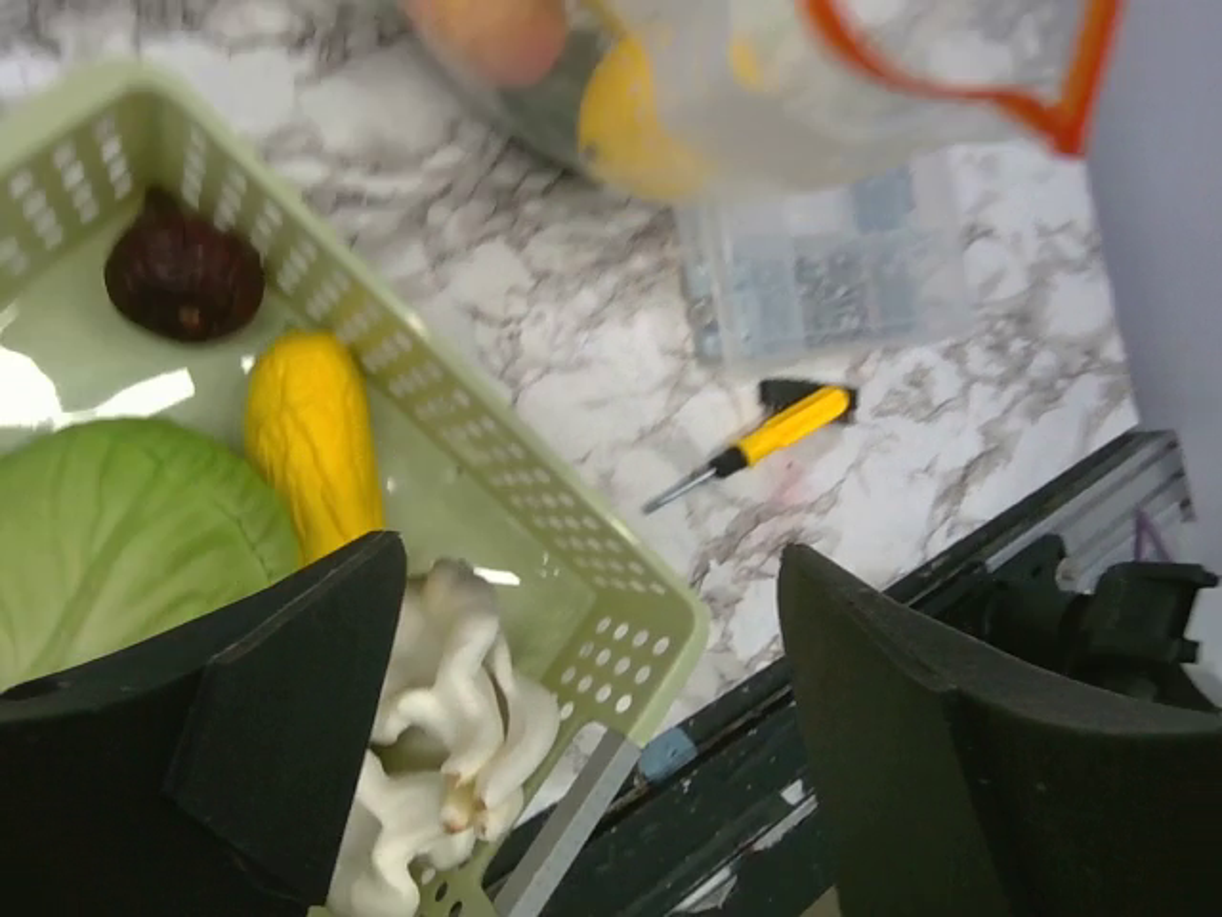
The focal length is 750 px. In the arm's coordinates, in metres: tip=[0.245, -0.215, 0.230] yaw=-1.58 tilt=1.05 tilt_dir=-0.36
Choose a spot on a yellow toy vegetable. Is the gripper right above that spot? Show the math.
Yellow toy vegetable: at (308, 405)
Spot straight below the gripper: (357, 544)
Offset right in the image ≈ -0.028 m
Offset up in the image ≈ 0.054 m
Image right, in the arm's axes = (cos(yaw), sin(yaw)) = (cos(-1.58), sin(-1.58)) = (-0.009, -1.000)
Image up, in the arm's axes = (-sin(yaw), cos(yaw)) = (1.000, -0.009)
Move = offset right × image right + offset up × image up = -0.028 × (-0.009, -1.000) + 0.054 × (1.000, -0.009) = (0.054, 0.028) m
Goal = tip + move = (0.245, -0.215) + (0.054, 0.028) = (0.299, -0.187) m
Distance to move = √(0.054² + 0.028²) = 0.061 m
Lined up (within 0.02 m)? 0.061 ≥ 0.02, so no
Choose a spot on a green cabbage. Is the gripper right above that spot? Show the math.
Green cabbage: at (138, 526)
Spot straight below the gripper: (357, 544)
Offset right in the image ≈ -0.080 m
Offset up in the image ≈ 0.008 m
Image right, in the arm's axes = (cos(yaw), sin(yaw)) = (cos(-1.58), sin(-1.58)) = (-0.009, -1.000)
Image up, in the arm's axes = (-sin(yaw), cos(yaw)) = (1.000, -0.009)
Move = offset right × image right + offset up × image up = -0.080 × (-0.009, -1.000) + 0.008 × (1.000, -0.009) = (0.009, 0.080) m
Goal = tip + move = (0.245, -0.215) + (0.009, 0.080) = (0.254, -0.135) m
Distance to move = √(0.009² + 0.080²) = 0.081 m
Lined up (within 0.02 m)? 0.081 ≥ 0.02, so no
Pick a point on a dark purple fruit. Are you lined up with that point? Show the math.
Dark purple fruit: at (184, 277)
Spot straight below the gripper: (357, 544)
Offset right in the image ≈ -0.072 m
Offset up in the image ≈ 0.094 m
Image right, in the arm's axes = (cos(yaw), sin(yaw)) = (cos(-1.58), sin(-1.58)) = (-0.009, -1.000)
Image up, in the arm's axes = (-sin(yaw), cos(yaw)) = (1.000, -0.009)
Move = offset right × image right + offset up × image up = -0.072 × (-0.009, -1.000) + 0.094 × (1.000, -0.009) = (0.095, 0.071) m
Goal = tip + move = (0.245, -0.215) + (0.095, 0.071) = (0.340, -0.144) m
Distance to move = √(0.095² + 0.071²) = 0.119 m
Lined up (within 0.02 m)? 0.119 ≥ 0.02, so no
